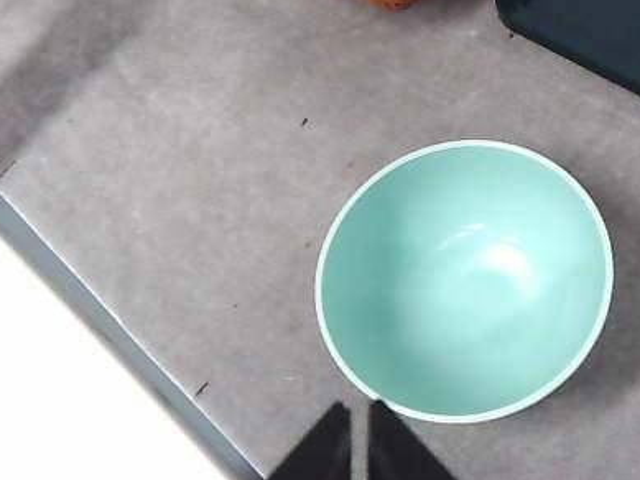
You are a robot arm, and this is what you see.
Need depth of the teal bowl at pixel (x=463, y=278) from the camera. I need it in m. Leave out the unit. 0.350
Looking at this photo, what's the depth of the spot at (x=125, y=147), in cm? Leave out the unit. 46.8
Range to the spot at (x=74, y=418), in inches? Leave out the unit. 15.9
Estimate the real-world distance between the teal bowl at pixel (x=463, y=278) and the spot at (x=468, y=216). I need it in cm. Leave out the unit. 3.0
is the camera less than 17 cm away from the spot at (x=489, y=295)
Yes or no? no
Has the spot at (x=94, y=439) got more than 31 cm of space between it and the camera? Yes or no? yes
